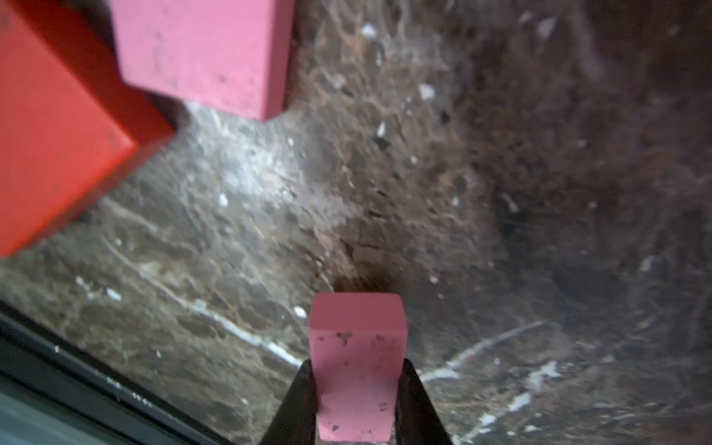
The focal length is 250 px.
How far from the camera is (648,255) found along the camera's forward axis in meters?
0.09

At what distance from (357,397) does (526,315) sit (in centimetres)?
7.2

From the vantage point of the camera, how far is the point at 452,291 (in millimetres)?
94

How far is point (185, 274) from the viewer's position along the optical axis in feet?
0.30

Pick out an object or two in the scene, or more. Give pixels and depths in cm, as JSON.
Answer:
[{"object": "red block", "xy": [57, 135], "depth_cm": 5.4}, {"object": "pink block", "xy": [358, 331], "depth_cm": 7.2}]

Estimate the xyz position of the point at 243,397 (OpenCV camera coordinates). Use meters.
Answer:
(-0.056, 0.081, 0.128)

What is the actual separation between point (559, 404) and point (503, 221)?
0.11 meters

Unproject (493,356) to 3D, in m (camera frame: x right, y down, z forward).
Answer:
(0.063, 0.053, 0.111)

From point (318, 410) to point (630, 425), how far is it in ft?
0.57

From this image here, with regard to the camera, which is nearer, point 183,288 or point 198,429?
point 183,288

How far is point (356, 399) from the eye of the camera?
3.45 inches

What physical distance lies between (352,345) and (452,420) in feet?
0.34

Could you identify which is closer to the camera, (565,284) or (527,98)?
(527,98)

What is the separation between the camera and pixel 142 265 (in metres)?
0.09

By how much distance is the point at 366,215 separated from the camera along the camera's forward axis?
0.08 metres

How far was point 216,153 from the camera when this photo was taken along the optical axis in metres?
0.07

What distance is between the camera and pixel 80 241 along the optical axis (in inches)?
3.36

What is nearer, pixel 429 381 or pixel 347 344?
pixel 347 344
